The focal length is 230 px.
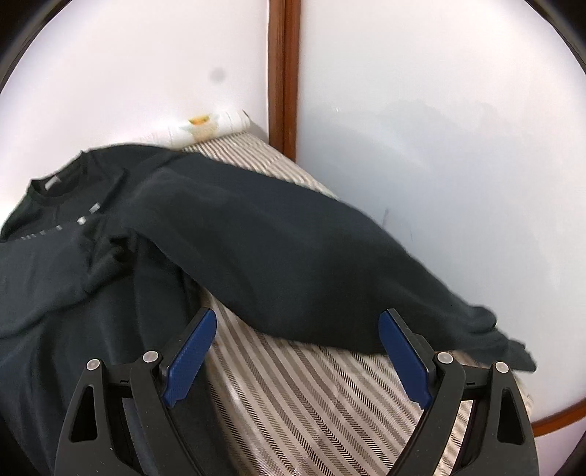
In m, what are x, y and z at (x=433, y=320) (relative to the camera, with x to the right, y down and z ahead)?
(0.101, 0.053, 0.139)

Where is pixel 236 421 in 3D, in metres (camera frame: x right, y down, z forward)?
(-0.037, 0.106, 0.107)

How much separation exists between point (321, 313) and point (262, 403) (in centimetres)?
7.1

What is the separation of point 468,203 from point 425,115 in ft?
0.43

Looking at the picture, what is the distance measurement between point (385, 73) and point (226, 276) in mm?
350

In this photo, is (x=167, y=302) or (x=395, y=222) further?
(x=395, y=222)

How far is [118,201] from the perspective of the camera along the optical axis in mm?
234

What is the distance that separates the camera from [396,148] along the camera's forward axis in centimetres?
30.1

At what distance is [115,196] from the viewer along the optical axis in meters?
0.24

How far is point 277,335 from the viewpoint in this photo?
0.478 feet

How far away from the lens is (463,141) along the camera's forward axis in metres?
0.20

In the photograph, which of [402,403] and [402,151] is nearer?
[402,403]

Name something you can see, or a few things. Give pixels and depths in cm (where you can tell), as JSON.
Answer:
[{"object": "shirt", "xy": [91, 264]}, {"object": "striped cover", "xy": [311, 395], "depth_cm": 12.2}]

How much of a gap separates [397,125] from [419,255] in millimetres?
213

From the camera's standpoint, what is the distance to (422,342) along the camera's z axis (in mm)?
76

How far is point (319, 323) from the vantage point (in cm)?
14.3

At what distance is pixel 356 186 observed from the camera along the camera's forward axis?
1.355ft
